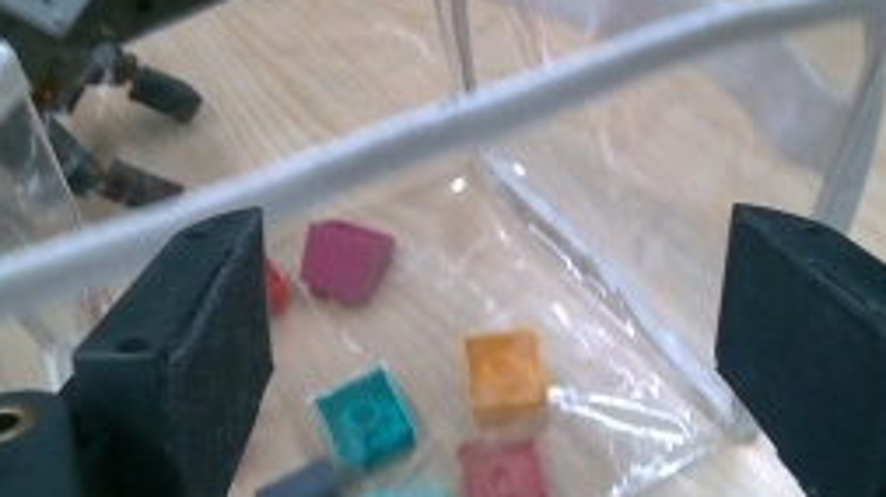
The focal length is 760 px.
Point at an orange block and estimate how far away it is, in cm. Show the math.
Position in the image: (506, 362)
Opposite edges: (501, 335), (512, 422)
Size in pixels = sqrt((512 - 501)^2 + (422 - 335)^2) = 88 px
Physical size: about 3.5 cm
Distance from the camera = focal length * physical size / size in pixels = 760 * 3.5 / 88 = 30.2 cm
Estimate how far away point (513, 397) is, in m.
0.300
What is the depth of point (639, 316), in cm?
33.9
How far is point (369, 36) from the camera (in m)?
0.512
